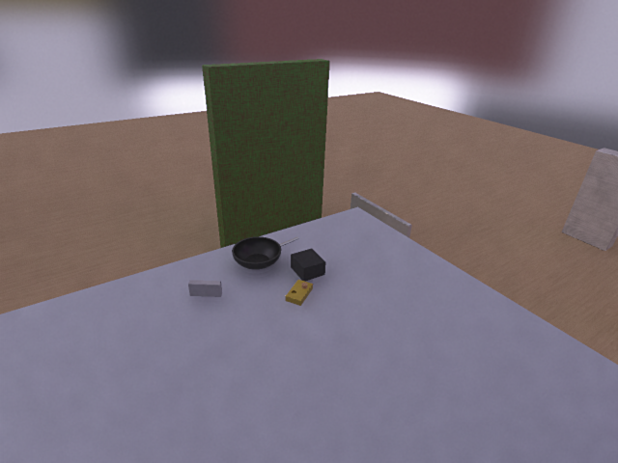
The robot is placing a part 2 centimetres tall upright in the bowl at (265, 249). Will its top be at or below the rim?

yes

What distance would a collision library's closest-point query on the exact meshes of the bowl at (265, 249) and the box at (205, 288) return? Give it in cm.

7 centimetres

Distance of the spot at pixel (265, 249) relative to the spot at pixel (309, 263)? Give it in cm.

15 centimetres

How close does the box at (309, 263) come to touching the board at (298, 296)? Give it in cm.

1 centimetre

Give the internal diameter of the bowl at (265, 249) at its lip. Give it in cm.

11 centimetres

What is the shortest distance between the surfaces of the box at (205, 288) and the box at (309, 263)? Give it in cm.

17 centimetres

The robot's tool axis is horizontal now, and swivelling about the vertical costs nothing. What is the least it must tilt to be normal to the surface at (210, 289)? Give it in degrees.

1°

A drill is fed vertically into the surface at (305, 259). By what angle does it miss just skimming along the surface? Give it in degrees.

89°

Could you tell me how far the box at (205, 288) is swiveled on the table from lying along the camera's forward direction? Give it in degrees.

90°

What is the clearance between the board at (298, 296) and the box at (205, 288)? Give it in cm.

13 centimetres

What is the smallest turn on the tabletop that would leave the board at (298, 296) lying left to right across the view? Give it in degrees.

66°

